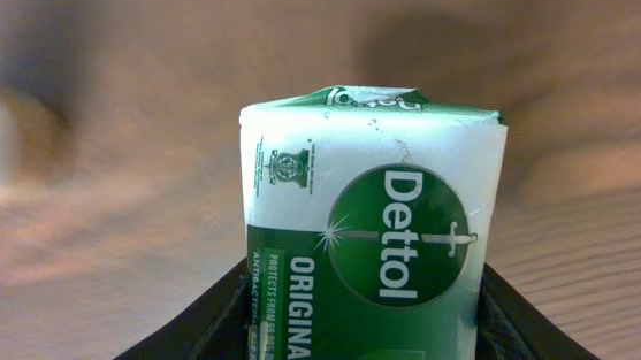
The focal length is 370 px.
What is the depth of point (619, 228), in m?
0.141
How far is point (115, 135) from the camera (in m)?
0.160
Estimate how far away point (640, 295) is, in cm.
14.0
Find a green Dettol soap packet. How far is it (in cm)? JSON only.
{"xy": [371, 162], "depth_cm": 7.1}
